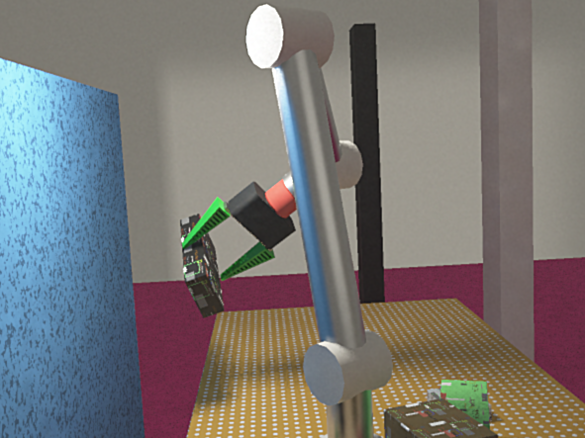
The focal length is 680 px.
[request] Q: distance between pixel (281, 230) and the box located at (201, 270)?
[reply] Approx. 6.1 inches
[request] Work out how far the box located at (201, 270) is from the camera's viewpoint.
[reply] Approx. 43.9 inches
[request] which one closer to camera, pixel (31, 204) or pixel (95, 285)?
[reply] Pixel (31, 204)
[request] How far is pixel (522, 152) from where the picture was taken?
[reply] Approx. 90.4 inches
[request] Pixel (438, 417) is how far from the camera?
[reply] Approx. 28.0 inches
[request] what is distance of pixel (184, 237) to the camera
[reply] Approx. 47.5 inches
